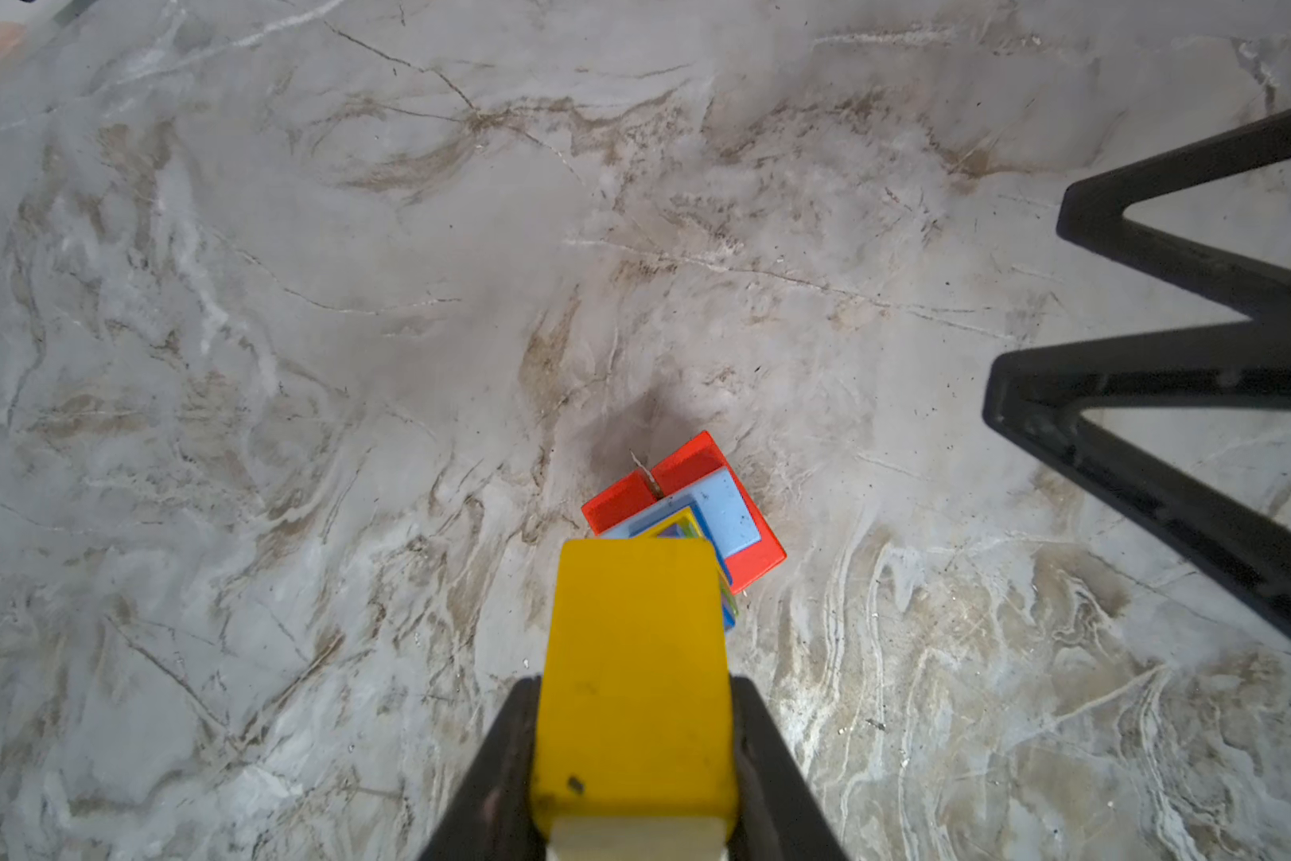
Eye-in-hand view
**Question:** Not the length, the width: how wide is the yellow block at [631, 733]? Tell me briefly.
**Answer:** It's about 3.0 centimetres across.

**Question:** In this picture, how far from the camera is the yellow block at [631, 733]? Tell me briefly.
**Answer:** I'd estimate 8.0 centimetres.

